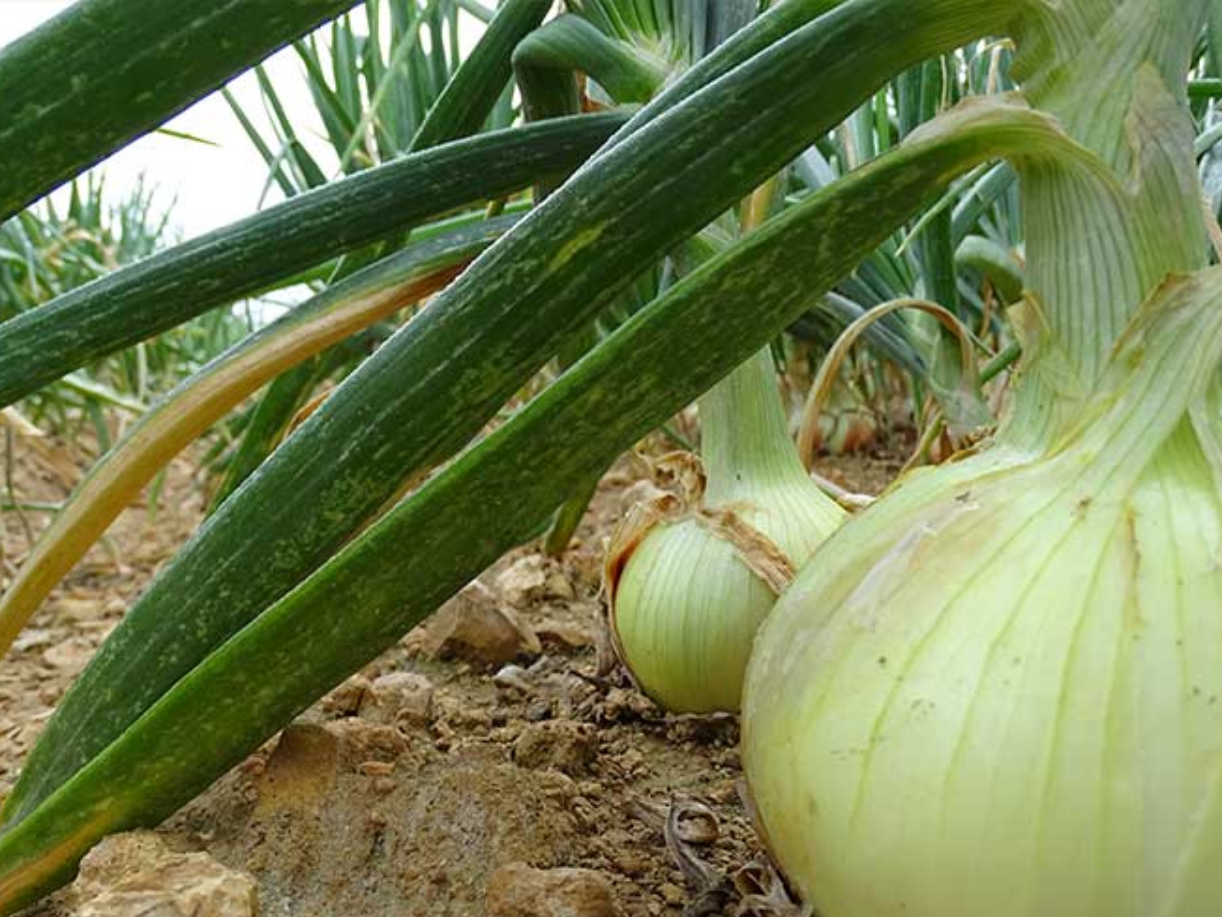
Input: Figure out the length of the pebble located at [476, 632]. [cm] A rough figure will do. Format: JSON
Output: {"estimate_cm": 4}
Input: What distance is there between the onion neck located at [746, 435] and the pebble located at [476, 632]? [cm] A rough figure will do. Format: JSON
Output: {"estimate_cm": 13}
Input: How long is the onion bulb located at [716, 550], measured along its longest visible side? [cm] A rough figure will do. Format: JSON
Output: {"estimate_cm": 10}
